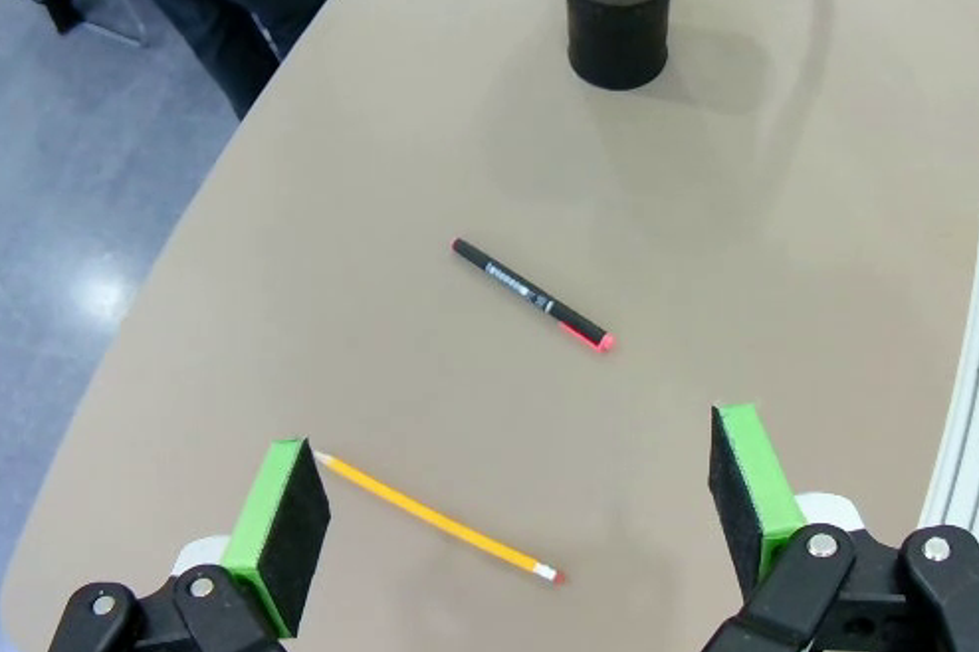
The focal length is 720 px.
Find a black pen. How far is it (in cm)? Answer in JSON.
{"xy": [573, 324], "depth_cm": 47.8}
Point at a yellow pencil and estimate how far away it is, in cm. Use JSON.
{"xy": [429, 514], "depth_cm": 43.7}
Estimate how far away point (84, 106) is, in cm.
194.7
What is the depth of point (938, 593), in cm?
7.6
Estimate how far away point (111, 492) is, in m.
0.470
